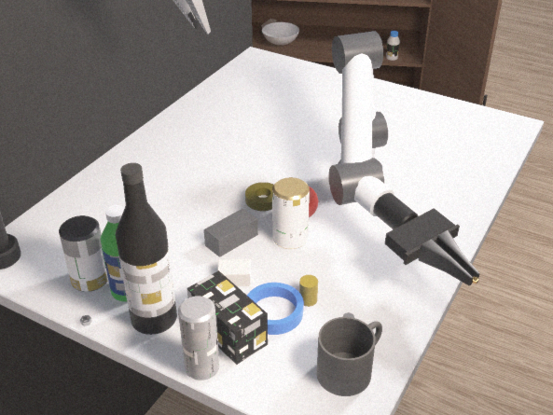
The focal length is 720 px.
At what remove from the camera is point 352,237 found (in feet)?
4.481

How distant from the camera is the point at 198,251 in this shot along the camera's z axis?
133.7 centimetres

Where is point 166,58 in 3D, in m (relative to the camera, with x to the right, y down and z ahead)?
(-0.256, -0.347, 1.682)

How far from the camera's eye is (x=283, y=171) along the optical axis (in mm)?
1537

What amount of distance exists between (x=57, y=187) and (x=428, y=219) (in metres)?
0.764

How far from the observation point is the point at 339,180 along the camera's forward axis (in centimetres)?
124.3

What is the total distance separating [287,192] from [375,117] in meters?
0.272

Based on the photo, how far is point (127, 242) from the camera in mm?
1064

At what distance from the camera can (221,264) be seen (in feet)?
4.150

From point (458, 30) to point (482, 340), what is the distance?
1065 mm

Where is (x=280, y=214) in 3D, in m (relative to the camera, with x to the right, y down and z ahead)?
(0.007, 0.013, 1.292)

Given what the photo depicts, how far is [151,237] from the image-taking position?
41.94 inches

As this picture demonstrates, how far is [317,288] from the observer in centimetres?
121.2

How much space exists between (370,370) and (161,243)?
363 millimetres

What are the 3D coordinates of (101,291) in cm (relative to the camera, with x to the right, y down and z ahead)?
(-30.3, 14.5, 125.6)

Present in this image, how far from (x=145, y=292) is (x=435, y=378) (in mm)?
1367

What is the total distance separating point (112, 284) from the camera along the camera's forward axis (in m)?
1.221

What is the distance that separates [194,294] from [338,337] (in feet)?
0.770
